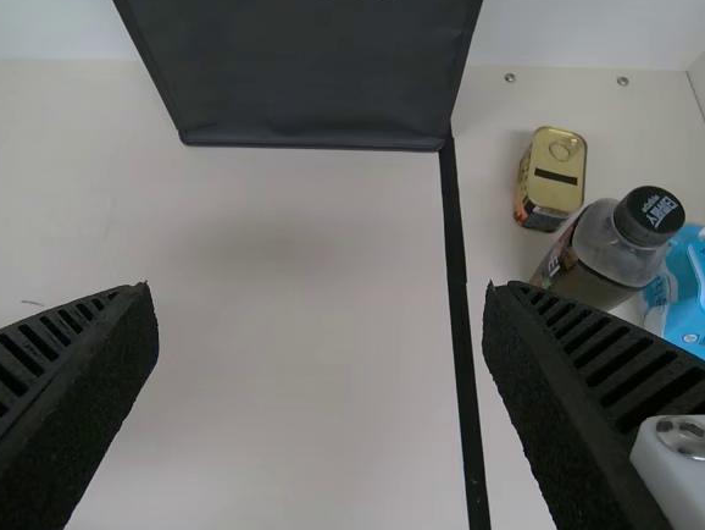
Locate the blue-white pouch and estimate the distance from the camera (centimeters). (701, 293), 40.1 centimeters
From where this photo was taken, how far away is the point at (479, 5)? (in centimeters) 38.0
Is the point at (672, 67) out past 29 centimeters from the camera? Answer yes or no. yes
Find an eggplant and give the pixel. not in frame
